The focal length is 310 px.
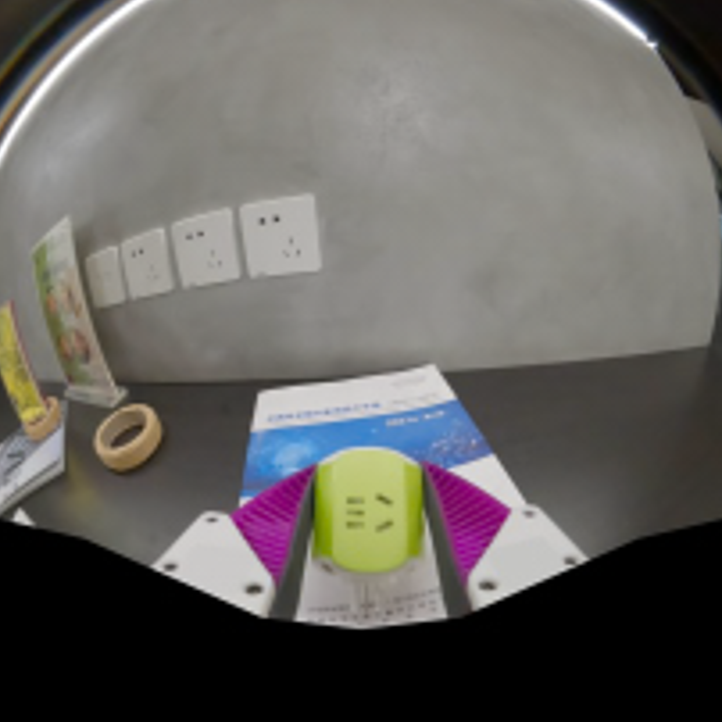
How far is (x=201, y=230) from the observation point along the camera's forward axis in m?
0.318

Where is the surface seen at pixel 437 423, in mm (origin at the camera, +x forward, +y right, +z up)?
(287, 73, -60)

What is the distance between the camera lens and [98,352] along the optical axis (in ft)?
1.134

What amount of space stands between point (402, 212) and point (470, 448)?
24.9cm

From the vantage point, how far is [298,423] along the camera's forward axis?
0.303m

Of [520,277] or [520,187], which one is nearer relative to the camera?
[520,187]

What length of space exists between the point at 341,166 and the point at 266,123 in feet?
0.345

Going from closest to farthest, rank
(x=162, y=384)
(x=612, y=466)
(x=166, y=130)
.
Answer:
(x=612, y=466) < (x=166, y=130) < (x=162, y=384)

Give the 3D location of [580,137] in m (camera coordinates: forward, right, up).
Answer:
(0.238, 0.285, 0.282)

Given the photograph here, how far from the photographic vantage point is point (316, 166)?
0.942ft

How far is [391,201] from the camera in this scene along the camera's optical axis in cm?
30.6

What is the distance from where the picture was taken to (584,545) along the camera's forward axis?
0.160m

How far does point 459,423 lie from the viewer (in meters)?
0.283

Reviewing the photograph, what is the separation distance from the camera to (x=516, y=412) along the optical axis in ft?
1.041

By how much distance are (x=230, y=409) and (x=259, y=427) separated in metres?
0.087

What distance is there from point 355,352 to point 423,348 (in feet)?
0.281

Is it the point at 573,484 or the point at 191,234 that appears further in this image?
the point at 191,234

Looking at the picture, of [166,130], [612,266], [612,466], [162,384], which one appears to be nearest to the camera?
[612,466]

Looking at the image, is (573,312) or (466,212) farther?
(573,312)

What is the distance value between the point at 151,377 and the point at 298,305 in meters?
0.290

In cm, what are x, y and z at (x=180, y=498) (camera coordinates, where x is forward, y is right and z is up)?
(24.1, -17.2, -13.4)

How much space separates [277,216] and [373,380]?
21.7 cm

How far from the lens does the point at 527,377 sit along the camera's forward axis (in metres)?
0.371
